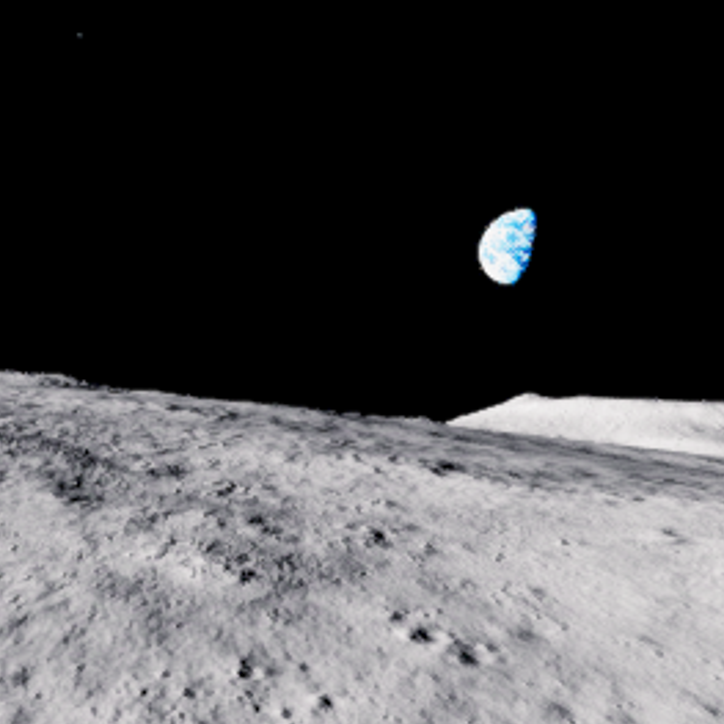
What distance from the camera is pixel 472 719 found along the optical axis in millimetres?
14539

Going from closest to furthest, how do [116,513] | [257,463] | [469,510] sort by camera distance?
1. [116,513]
2. [469,510]
3. [257,463]

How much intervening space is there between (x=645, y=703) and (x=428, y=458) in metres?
34.2

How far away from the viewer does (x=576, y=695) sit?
15.8 m

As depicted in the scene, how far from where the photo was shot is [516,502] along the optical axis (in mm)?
33248

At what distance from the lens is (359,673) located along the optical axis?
1587cm

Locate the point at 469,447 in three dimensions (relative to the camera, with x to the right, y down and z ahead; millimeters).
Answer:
(6673, 5839, 66490)

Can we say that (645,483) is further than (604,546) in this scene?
Yes

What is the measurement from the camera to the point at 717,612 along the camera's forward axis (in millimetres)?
20371

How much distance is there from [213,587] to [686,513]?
1826cm

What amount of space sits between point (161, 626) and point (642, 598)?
1032 centimetres

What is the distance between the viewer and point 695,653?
58.7 ft

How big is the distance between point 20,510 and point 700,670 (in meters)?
17.2

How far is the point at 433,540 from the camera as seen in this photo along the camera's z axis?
83.7 feet

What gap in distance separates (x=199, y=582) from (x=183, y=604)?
5.10 ft

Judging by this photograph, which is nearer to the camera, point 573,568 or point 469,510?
point 573,568

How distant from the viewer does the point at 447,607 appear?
19691 mm

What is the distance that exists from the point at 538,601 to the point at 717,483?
1132 inches

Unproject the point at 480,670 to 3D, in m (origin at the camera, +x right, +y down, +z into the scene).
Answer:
(1.73, 5.16, 16.48)

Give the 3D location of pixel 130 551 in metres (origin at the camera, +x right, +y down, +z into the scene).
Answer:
(-5.89, 4.75, 21.85)

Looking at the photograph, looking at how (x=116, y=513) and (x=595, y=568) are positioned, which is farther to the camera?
(x=116, y=513)

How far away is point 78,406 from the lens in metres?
62.8

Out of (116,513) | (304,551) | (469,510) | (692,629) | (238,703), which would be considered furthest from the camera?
(469,510)
